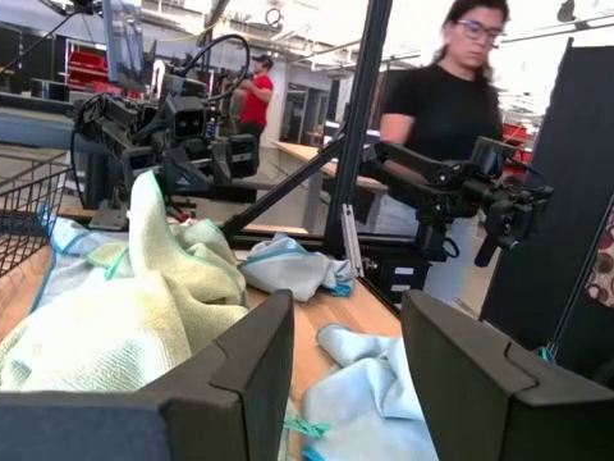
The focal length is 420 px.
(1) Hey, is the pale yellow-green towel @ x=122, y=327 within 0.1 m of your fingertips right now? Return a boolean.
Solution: false
